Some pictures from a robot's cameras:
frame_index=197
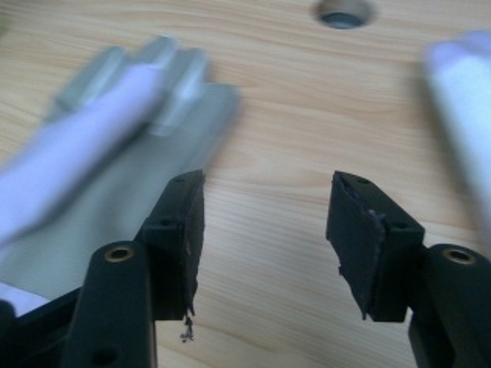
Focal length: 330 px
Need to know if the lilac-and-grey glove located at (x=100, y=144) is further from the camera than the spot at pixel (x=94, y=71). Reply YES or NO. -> NO
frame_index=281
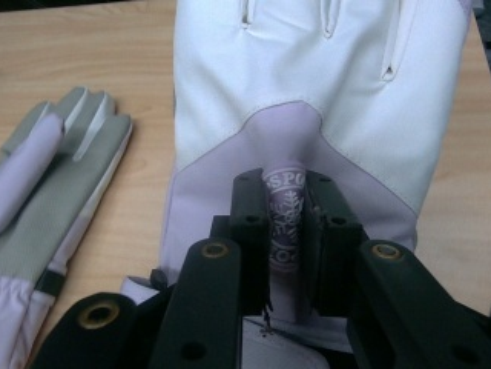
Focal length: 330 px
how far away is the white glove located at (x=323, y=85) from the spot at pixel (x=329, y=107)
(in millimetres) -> 7
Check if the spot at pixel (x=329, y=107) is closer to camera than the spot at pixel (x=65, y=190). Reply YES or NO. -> YES
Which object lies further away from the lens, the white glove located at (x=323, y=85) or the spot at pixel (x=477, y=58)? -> spot at pixel (x=477, y=58)
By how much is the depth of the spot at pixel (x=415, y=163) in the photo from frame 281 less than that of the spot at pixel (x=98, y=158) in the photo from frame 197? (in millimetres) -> 40
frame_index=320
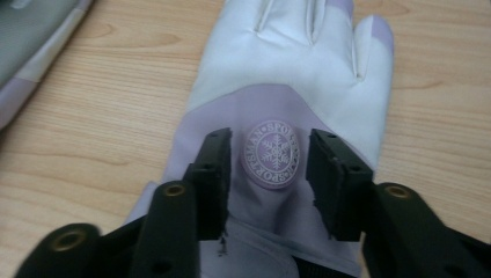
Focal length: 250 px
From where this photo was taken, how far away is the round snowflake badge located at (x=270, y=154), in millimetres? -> 98
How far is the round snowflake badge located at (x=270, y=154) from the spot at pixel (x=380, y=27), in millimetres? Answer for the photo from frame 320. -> 90
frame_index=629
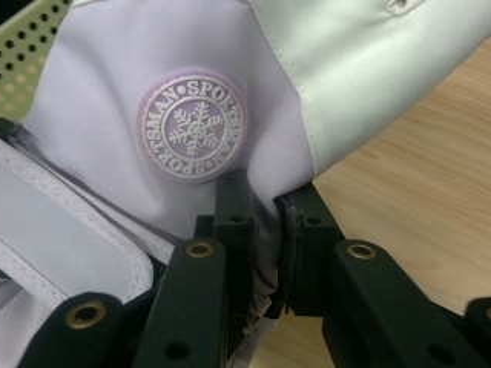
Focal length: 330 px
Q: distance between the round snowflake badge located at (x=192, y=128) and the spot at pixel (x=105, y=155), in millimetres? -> 26
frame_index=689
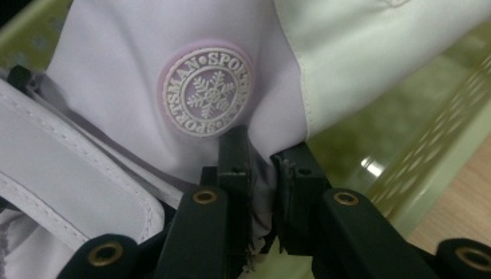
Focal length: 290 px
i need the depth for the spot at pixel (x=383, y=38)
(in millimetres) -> 84
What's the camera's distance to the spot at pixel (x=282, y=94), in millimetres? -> 90
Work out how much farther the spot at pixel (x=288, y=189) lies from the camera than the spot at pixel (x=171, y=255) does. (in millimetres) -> 29
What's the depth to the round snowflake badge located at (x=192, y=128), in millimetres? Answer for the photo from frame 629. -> 90
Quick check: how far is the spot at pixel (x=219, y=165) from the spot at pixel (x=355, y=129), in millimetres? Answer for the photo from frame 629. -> 39
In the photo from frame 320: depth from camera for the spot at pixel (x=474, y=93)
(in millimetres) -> 165
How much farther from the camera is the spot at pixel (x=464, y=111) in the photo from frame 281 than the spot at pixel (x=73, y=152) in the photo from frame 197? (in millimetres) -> 98
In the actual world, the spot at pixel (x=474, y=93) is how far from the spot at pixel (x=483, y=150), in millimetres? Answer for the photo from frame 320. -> 40
